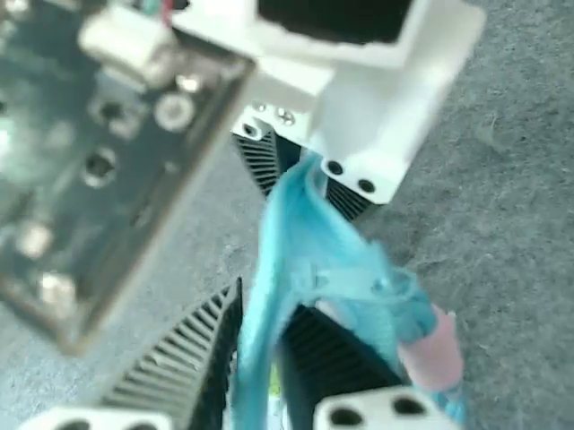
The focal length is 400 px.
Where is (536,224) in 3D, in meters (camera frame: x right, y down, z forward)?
(0.158, 0.005, 0.256)

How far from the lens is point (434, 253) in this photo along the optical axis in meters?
0.274

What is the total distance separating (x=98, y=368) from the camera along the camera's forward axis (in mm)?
347

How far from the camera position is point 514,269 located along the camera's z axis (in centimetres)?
24.7

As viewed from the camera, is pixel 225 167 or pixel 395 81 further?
pixel 225 167

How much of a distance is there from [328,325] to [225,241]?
0.276 m

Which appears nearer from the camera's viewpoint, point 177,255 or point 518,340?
point 518,340

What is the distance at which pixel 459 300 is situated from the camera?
249 mm

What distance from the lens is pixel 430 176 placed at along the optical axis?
12.27 inches

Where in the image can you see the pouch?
[305,241]

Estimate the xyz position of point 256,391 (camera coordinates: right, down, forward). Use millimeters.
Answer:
(-8, 45, 104)

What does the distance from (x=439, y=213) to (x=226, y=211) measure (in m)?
0.197

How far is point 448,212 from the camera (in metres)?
0.287

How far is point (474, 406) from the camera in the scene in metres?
0.215

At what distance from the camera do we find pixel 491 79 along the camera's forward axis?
13.45 inches

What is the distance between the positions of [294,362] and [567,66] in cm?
34.7

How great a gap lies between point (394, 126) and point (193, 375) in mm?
86

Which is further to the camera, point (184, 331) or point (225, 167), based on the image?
point (225, 167)
